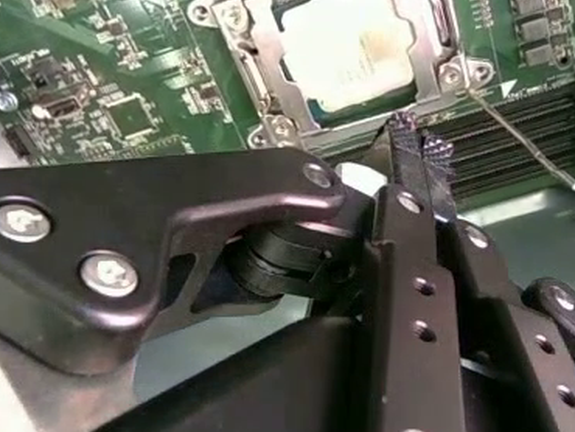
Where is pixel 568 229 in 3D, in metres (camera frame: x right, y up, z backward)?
(0.116, -0.006, -0.244)

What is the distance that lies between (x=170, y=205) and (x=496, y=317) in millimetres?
52

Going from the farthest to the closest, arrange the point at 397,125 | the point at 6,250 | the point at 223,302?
1. the point at 397,125
2. the point at 223,302
3. the point at 6,250

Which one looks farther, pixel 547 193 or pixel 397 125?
pixel 547 193

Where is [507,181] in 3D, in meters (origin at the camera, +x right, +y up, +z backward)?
(0.096, 0.015, -0.260)

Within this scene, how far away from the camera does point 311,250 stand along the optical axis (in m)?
0.109

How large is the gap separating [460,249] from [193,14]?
0.156m

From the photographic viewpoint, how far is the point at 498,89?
238 mm

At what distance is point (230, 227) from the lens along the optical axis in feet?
0.319

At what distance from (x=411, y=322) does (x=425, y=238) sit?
0.096 feet

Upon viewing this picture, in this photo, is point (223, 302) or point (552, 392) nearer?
point (552, 392)

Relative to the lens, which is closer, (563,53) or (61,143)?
(563,53)

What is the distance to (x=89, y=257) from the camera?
7.5cm

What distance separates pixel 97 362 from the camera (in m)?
0.073

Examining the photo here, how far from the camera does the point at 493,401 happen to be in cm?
8.4

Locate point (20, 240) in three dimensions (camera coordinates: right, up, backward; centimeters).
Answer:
(-3.0, -0.3, -7.3)

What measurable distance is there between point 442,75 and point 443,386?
0.180 metres

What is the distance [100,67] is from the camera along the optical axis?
245mm

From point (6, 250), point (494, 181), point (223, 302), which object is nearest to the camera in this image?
point (6, 250)

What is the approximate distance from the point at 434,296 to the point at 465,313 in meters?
0.015

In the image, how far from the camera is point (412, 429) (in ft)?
0.212

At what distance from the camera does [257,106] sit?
0.802ft

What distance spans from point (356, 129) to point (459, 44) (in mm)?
53
